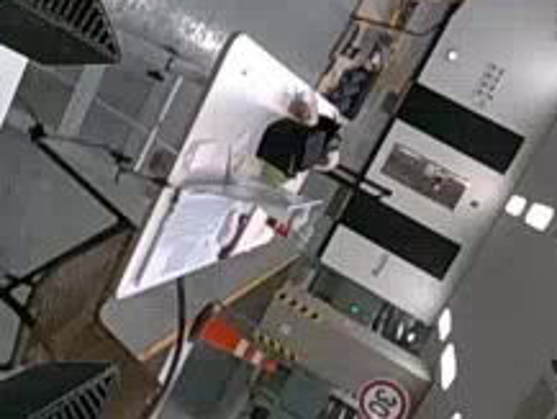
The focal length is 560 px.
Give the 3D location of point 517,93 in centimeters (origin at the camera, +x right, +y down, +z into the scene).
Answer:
(393.7, -190.5, 887.3)

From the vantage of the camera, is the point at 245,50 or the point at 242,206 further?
the point at 242,206

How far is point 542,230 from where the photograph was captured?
623.6cm

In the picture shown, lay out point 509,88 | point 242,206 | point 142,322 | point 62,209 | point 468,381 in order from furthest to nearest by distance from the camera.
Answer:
point 509,88
point 468,381
point 142,322
point 62,209
point 242,206

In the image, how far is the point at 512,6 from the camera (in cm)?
877.8

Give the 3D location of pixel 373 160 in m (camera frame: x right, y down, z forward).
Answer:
(1.630, -0.828, 9.382)

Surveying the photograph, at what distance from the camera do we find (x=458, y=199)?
9.18 meters

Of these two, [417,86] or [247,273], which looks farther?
[417,86]

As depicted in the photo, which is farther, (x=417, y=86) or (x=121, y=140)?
(x=417, y=86)

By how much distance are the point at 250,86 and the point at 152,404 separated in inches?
43.99

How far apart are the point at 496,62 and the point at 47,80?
27.877ft

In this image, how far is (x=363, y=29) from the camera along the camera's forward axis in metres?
4.81

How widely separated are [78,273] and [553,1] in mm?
9362

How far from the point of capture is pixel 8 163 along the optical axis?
1897 millimetres

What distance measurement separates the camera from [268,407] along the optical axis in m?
9.81

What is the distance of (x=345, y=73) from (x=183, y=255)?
385.7 cm

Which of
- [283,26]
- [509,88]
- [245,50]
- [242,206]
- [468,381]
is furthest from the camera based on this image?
[509,88]

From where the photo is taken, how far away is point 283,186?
5.963ft

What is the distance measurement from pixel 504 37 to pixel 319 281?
5103mm

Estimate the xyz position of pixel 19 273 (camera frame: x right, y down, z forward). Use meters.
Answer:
(-0.998, 0.250, 2.222)

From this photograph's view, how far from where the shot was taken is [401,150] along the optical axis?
365.41 inches

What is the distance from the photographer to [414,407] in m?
7.62

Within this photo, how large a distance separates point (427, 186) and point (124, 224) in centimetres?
812.4
